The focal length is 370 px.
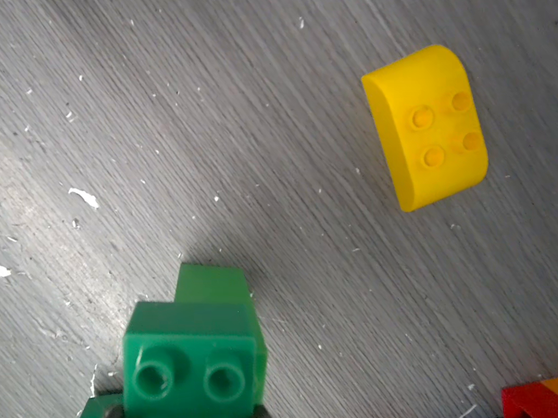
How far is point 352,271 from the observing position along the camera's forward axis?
19.4 centimetres

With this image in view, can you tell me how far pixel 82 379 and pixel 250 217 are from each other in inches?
4.79

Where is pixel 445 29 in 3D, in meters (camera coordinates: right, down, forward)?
(0.070, -0.074, 0.184)

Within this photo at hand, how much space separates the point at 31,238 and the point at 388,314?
184 millimetres

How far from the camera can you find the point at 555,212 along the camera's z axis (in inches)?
8.16

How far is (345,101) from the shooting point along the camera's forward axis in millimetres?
180

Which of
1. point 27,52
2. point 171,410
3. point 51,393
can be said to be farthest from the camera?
point 51,393

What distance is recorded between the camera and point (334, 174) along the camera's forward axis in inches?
7.27

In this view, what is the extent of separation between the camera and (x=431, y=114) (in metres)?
0.167

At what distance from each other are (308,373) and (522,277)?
113mm

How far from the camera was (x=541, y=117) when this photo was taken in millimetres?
198

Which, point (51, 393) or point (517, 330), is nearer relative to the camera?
point (51, 393)

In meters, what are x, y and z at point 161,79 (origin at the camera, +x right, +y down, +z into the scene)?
(-0.055, -0.056, 0.163)

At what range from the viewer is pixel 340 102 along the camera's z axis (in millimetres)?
180

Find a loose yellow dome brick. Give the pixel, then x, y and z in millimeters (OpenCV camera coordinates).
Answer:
(427, 126), at (58, -31, 167)

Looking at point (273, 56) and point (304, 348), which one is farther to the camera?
point (304, 348)

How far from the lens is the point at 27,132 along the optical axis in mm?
154

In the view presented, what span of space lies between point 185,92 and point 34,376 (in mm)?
161
